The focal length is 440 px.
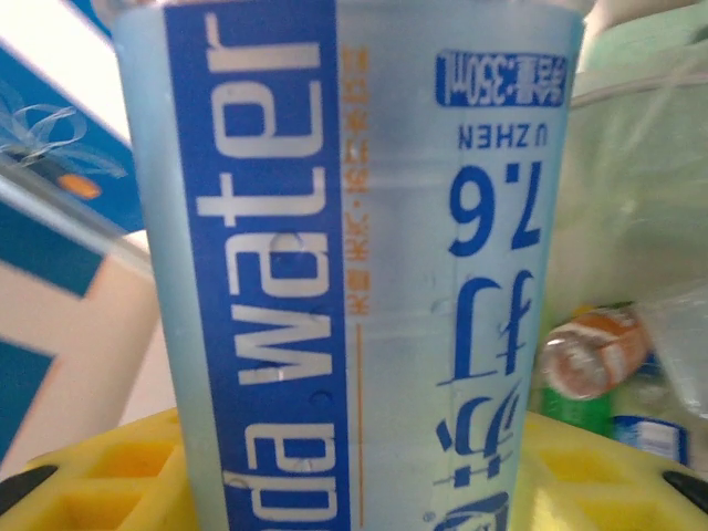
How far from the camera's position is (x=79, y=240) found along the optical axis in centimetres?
81.4

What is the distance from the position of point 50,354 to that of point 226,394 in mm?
864

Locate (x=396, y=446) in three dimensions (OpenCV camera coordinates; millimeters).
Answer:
(7, 27, 64)

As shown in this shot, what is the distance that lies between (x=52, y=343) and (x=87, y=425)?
16.4 cm

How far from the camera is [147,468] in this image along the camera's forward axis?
72mm

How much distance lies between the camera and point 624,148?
28.5 cm

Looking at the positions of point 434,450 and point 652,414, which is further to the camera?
point 652,414

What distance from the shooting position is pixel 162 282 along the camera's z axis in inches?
2.61

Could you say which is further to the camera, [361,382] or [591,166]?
[591,166]

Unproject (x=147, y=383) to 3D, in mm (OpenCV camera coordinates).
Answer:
(-377, 217, 797)

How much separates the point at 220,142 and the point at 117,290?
0.94m

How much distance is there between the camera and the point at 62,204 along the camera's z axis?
76.8cm

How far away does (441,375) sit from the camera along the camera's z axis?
0.06m

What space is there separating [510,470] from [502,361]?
1.9 centimetres

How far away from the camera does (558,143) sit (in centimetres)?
6.3

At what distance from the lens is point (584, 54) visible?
387 mm

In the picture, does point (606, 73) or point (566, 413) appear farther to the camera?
point (566, 413)

